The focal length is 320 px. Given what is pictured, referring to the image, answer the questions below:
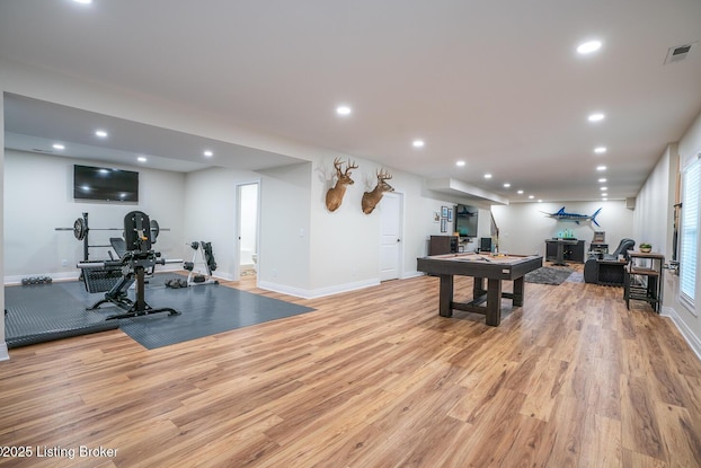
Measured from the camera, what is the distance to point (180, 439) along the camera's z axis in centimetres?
183

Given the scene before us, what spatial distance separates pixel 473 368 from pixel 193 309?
149 inches

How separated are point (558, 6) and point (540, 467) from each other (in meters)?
2.56

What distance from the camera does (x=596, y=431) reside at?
1.96 meters

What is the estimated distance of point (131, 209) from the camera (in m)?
7.83

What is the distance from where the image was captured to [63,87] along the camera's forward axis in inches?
118

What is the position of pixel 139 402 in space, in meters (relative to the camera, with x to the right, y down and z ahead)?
(-1.44, 1.14, 2.21)

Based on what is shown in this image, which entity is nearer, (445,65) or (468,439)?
(468,439)

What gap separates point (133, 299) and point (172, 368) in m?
3.21

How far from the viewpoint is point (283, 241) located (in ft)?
19.3

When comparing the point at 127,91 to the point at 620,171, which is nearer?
the point at 127,91

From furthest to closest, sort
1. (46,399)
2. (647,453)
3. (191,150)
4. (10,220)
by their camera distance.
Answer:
(10,220), (191,150), (46,399), (647,453)

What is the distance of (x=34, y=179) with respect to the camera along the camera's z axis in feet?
21.6

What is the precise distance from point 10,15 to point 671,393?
5364 mm

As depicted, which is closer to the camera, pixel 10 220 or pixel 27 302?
pixel 27 302

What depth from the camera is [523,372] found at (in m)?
2.77

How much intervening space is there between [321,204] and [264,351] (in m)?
2.97

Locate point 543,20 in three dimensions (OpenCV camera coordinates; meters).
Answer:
(1.23, -1.36, 2.06)

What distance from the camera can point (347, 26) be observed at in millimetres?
2178

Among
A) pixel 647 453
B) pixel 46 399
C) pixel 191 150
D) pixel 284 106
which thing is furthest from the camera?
pixel 191 150

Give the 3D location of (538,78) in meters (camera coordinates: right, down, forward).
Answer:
(1.65, -1.37, 2.86)

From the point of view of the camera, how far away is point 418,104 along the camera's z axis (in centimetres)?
352

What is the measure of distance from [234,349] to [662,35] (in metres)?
4.20
